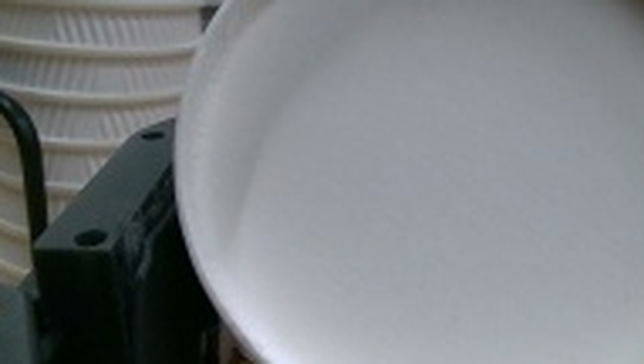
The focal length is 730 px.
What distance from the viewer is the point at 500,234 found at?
0.271 ft

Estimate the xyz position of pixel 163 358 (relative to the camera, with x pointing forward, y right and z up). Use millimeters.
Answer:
(84, -17, -20)

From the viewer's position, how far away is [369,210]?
0.09 meters

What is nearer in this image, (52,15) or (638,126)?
(638,126)

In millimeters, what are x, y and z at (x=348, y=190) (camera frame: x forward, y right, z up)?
(86, 3, -1)

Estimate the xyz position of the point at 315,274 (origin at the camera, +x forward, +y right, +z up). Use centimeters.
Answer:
(8.3, -0.1, -1.0)

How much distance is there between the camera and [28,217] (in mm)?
247

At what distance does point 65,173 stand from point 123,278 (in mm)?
189

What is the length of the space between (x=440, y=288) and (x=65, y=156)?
196 mm

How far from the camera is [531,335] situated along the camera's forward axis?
3.13 inches

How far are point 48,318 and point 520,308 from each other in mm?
50

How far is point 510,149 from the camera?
0.08 metres

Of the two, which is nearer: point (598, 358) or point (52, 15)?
point (598, 358)

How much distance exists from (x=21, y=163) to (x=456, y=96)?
0.621 ft

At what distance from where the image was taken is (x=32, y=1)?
0.24m

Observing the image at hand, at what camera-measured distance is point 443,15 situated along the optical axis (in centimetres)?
8.8

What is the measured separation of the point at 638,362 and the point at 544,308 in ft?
0.04

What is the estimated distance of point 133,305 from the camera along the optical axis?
76mm

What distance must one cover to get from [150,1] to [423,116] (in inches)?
7.07

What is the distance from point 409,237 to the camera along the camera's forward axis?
8.3 cm

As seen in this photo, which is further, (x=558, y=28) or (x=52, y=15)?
(x=52, y=15)
